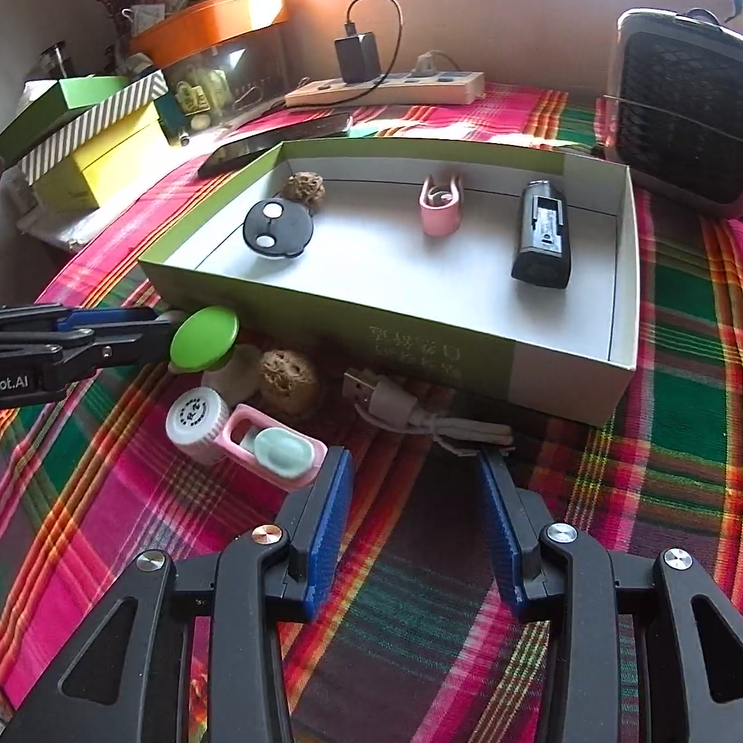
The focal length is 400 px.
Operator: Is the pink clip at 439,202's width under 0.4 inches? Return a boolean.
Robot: False
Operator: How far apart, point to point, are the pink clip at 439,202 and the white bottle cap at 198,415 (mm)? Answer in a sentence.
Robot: Measured in 3D, the distance from the pink clip at 439,202 to the white bottle cap at 198,415 is 163 millimeters.
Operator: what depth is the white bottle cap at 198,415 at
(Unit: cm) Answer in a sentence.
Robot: In this image, the depth of the white bottle cap at 198,415 is roughly 13.4 centimeters.
